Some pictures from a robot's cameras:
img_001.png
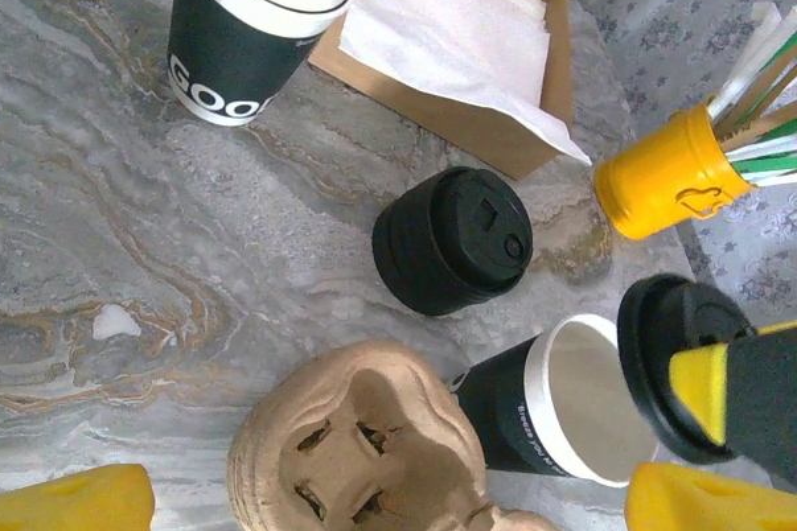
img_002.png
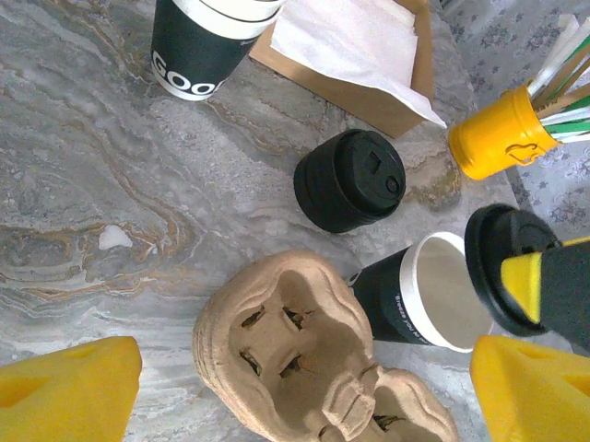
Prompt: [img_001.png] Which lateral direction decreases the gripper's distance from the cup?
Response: Right.

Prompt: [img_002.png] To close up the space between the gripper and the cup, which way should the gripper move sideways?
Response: Right.

